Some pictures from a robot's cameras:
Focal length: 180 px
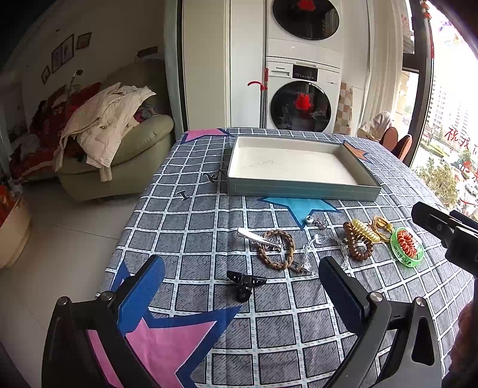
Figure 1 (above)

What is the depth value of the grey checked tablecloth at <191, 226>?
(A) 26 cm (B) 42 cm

(A)

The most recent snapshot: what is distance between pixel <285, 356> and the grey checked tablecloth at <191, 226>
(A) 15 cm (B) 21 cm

(B)

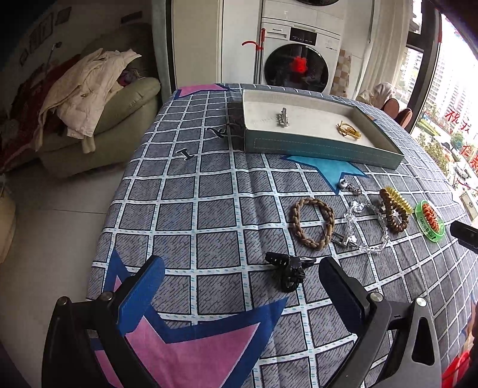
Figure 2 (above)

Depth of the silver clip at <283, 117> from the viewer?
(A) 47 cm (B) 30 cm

(B)

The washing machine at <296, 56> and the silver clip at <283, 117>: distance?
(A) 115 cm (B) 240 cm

(A)

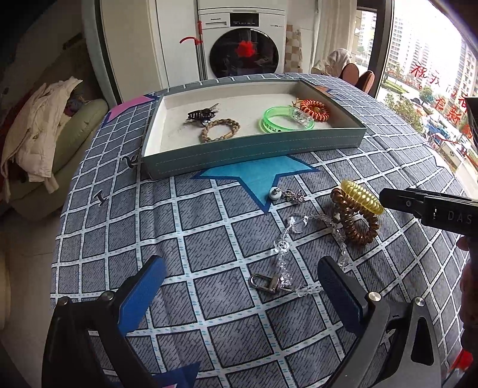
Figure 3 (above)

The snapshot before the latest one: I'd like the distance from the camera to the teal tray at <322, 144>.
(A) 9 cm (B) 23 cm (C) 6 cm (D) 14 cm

(B)

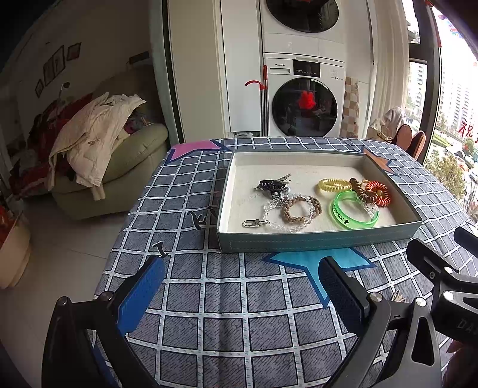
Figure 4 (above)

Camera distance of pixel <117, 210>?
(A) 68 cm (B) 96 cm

(B)

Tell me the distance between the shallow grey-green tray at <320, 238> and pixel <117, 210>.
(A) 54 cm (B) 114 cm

(B)

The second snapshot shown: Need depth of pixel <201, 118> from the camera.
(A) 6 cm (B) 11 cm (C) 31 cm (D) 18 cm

(C)

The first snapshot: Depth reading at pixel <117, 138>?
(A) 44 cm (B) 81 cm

(B)

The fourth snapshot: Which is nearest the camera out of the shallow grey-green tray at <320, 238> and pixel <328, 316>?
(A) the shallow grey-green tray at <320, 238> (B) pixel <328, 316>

(B)

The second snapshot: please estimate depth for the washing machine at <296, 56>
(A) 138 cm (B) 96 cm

(B)

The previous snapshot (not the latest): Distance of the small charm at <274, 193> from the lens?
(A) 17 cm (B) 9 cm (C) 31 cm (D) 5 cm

(A)

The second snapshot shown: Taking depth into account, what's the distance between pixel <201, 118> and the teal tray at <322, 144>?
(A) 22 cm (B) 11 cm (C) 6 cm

(A)

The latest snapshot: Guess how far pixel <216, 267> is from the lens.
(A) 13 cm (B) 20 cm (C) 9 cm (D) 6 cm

(B)

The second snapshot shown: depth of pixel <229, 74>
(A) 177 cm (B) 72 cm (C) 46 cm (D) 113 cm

(D)

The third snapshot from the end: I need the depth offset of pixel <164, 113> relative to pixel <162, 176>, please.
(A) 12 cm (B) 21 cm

(A)

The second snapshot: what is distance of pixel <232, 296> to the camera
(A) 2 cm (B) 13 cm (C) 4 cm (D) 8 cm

(B)

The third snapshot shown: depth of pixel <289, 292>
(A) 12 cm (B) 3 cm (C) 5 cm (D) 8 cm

(A)

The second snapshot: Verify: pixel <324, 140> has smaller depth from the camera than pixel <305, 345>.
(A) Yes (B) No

(B)

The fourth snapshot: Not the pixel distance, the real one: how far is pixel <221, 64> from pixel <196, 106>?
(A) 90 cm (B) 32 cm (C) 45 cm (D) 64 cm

(B)

